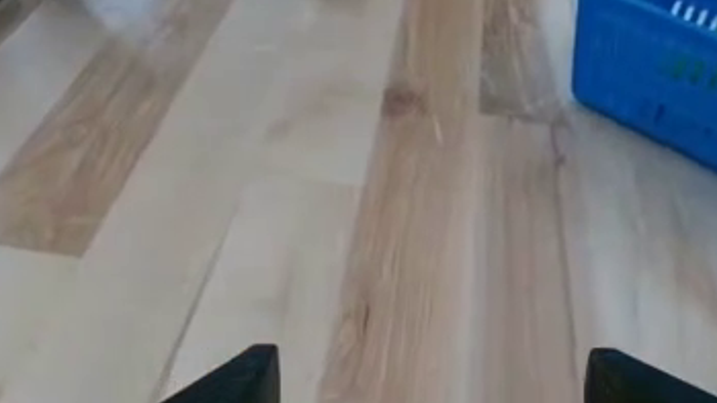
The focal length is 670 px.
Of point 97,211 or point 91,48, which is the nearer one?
point 97,211

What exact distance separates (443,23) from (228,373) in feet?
0.969

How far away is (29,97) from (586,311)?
0.238 meters

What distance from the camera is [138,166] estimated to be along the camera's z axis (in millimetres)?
258

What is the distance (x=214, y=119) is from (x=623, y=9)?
0.169m

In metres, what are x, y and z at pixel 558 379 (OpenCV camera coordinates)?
(0.061, 0.055, 0.198)

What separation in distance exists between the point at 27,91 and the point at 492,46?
0.712 ft

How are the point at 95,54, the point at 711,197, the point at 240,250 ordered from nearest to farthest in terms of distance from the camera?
the point at 240,250 → the point at 711,197 → the point at 95,54

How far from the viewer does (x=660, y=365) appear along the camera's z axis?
0.671 ft

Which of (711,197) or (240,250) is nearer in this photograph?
(240,250)

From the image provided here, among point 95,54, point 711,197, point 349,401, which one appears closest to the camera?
point 349,401

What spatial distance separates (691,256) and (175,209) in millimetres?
190

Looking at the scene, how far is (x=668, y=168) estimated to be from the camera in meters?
0.279

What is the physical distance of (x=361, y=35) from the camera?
0.342 metres

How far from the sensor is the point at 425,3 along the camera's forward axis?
1.221 ft

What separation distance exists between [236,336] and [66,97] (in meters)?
0.147

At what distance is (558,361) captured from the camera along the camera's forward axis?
204 millimetres

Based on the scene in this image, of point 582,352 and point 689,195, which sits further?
point 689,195

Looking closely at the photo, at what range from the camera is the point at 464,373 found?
0.198m

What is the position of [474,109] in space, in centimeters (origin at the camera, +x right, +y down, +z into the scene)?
(5.2, -4.0, 30.0)

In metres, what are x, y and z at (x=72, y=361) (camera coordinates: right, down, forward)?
(-0.084, 0.047, 0.193)

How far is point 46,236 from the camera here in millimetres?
229

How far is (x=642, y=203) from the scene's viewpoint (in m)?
0.262
